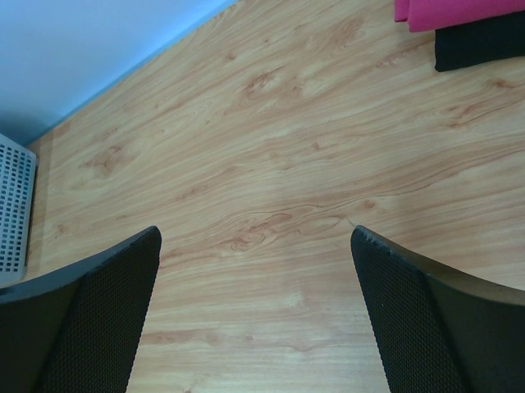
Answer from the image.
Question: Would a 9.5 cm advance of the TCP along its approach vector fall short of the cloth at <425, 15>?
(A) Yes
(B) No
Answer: A

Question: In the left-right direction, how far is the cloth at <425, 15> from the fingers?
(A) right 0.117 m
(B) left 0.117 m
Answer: A

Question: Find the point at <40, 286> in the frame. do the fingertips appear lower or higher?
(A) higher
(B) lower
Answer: A

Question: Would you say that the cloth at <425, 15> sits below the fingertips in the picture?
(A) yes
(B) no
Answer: B

